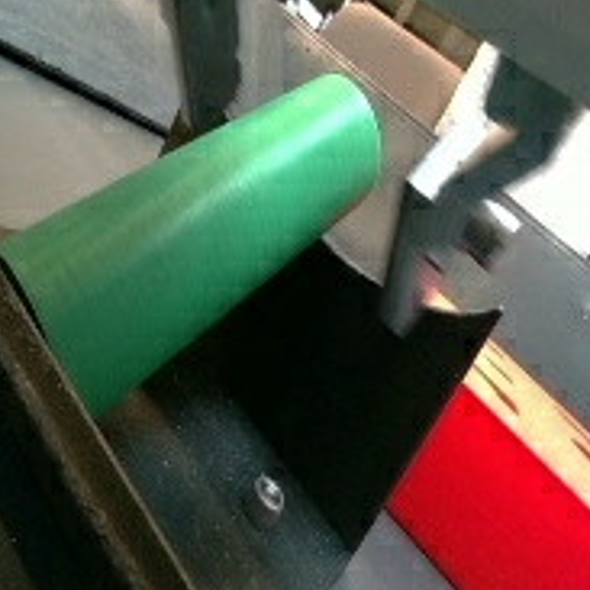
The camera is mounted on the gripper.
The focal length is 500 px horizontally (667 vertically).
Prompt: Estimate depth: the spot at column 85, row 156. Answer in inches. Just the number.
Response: 10.3

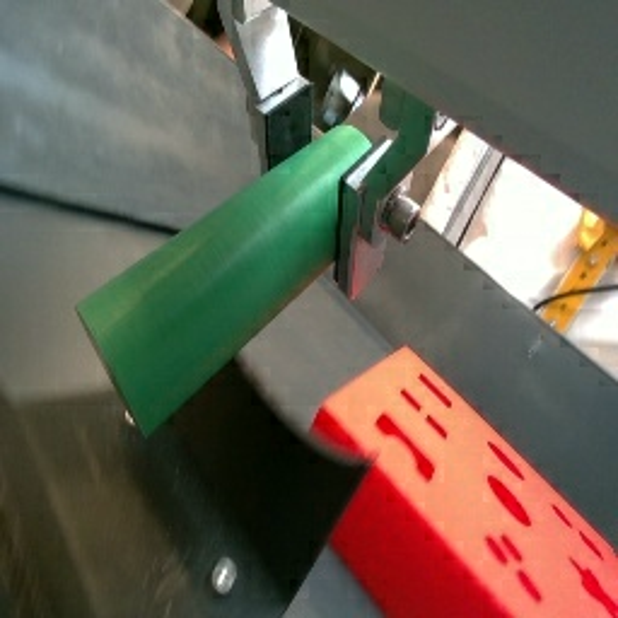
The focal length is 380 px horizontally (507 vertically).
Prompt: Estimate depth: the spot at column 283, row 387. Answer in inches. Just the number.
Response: 12.3

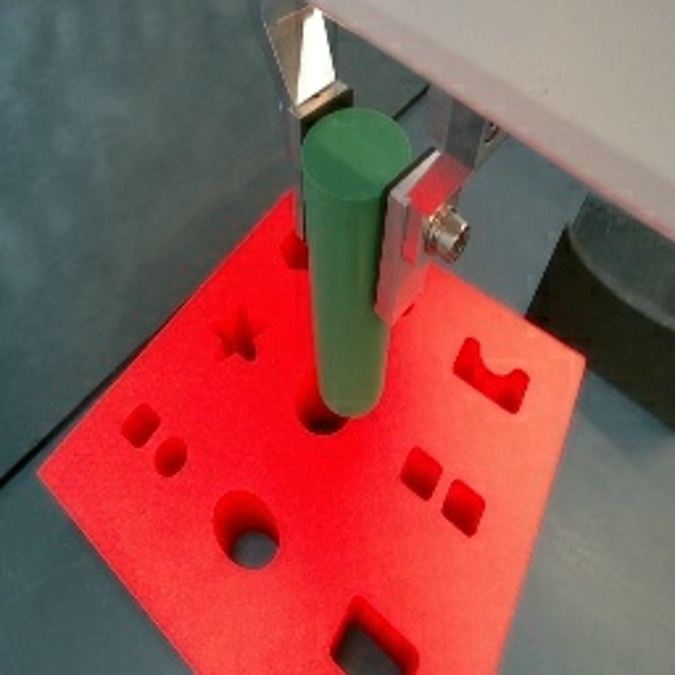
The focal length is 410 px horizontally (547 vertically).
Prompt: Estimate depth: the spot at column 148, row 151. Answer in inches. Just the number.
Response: 12.3

